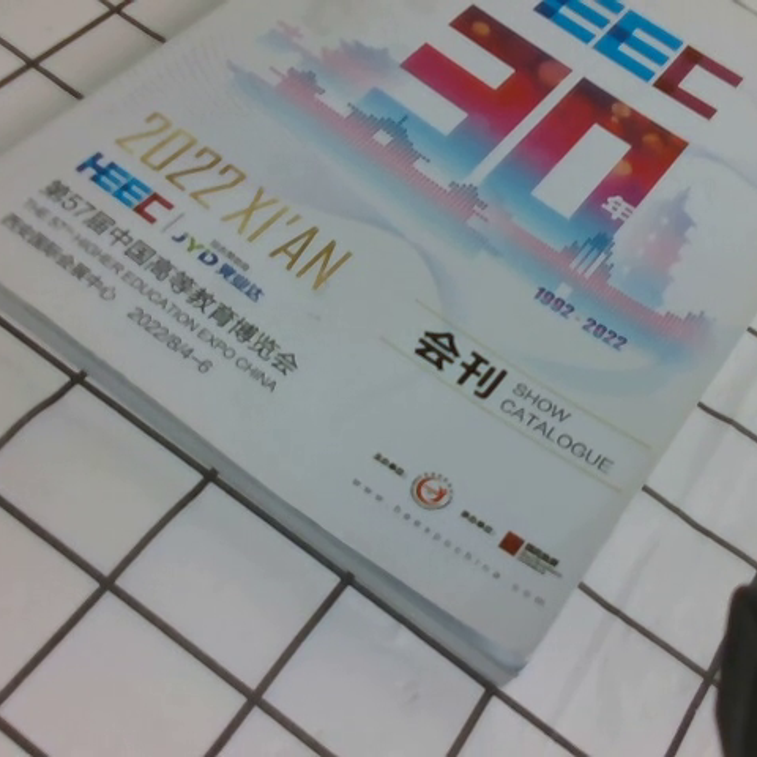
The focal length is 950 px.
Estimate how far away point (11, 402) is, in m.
0.27
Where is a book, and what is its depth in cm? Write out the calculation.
Pixel: (423, 261)
Edge pixels: (183, 33), (701, 393)
Size in pixels = sqrt((701 - 183)^2 + (393 - 33)^2) = 631 px
Real size: about 21.4 cm
Depth = focal length * real size / size in pixels = 950 * 21.4 / 631 = 32.2 cm
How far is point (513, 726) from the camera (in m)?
0.25
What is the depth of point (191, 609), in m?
0.25
